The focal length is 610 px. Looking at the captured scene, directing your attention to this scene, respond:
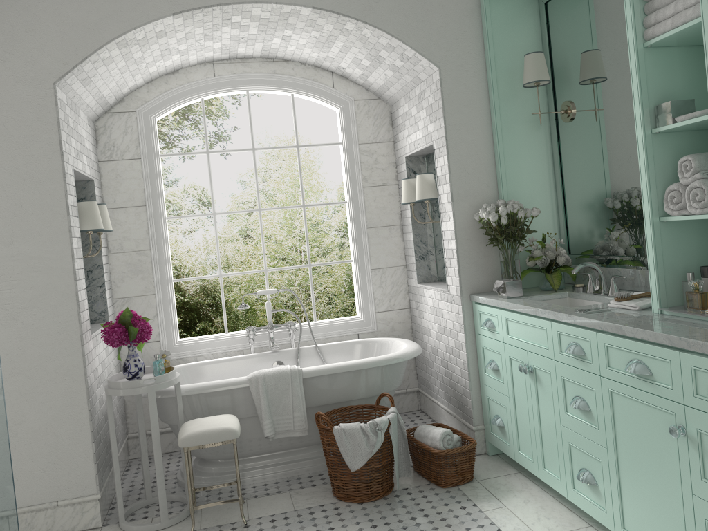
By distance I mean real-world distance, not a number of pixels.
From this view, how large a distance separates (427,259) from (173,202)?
596 cm

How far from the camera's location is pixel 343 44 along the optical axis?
466cm

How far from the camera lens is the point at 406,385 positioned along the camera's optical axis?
5.49m

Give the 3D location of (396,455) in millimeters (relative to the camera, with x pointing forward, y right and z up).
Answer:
(3791, 263, -1334)

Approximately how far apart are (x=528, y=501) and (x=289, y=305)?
713 cm

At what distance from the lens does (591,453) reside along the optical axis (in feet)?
10.0

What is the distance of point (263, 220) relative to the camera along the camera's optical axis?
1027 cm

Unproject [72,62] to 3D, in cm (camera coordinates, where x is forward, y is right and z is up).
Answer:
(377, -173, 109)

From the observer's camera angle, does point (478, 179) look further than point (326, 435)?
Yes

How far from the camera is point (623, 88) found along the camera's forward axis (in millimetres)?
3627

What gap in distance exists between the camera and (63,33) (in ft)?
12.3

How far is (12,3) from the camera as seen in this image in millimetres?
3696

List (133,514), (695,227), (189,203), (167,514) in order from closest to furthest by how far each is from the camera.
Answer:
1. (695,227)
2. (167,514)
3. (133,514)
4. (189,203)

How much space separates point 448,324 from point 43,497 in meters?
2.90

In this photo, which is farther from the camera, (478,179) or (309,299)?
(309,299)

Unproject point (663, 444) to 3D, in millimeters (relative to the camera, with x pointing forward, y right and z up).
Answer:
(2543, 1284, -852)

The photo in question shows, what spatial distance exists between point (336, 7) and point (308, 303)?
6872mm

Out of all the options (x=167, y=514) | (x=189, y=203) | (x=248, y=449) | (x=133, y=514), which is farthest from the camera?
(x=189, y=203)

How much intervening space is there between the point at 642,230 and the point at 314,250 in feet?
23.9

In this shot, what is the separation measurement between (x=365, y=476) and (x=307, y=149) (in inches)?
291

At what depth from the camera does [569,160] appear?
4239 millimetres

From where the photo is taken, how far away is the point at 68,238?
12.3 ft
